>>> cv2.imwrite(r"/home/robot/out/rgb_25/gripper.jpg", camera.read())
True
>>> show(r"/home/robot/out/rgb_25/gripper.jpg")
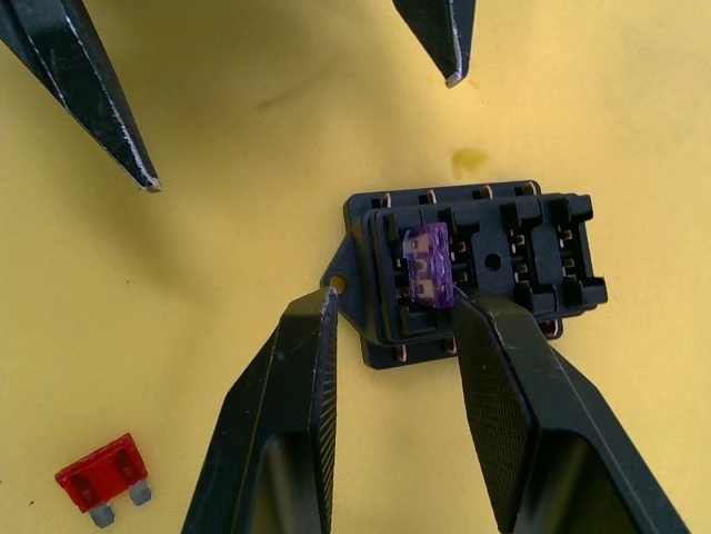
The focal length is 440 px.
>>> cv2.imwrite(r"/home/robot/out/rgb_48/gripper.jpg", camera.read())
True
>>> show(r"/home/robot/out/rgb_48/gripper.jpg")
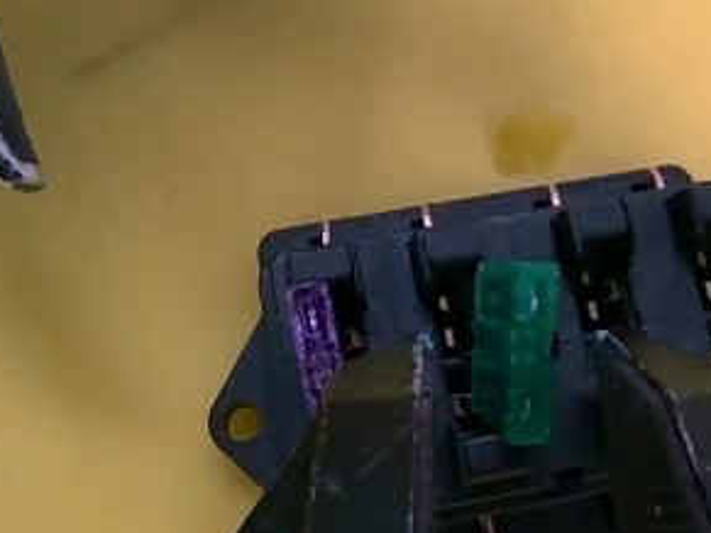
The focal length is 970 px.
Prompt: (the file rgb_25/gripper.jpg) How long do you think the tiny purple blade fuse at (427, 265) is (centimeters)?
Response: 2.2cm.

